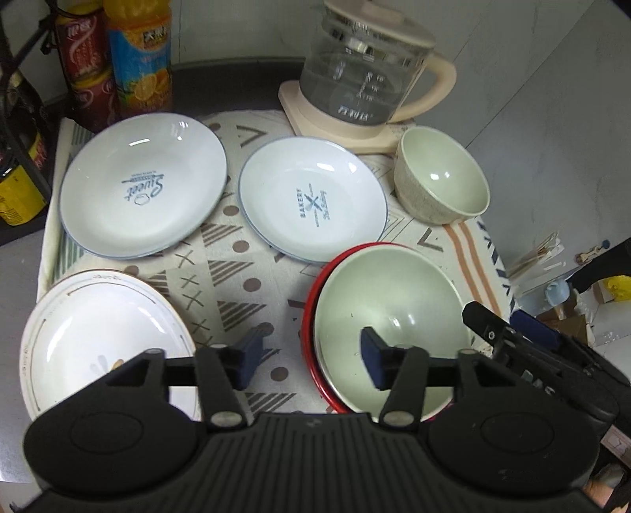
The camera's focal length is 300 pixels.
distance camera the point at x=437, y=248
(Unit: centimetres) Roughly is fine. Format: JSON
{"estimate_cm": 38}
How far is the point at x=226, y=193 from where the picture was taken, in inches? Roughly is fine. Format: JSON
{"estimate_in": 13}
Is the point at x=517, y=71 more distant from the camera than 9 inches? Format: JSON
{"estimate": true}
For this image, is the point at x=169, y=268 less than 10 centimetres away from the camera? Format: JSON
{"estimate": false}
